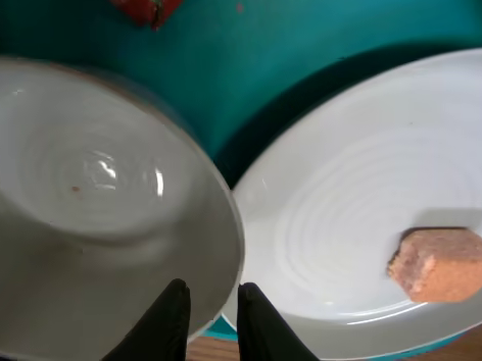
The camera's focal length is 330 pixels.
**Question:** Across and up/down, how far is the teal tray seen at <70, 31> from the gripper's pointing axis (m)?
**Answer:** left: 0.047 m and up: 0.068 m

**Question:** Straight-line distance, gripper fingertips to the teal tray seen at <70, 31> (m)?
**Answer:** 0.096 m

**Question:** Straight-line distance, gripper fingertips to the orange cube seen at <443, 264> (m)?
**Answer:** 0.125 m

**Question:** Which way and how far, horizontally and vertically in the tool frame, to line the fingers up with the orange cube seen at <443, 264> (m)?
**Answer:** right: 0.109 m and down: 0.033 m

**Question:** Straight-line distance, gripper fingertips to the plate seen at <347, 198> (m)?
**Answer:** 0.093 m

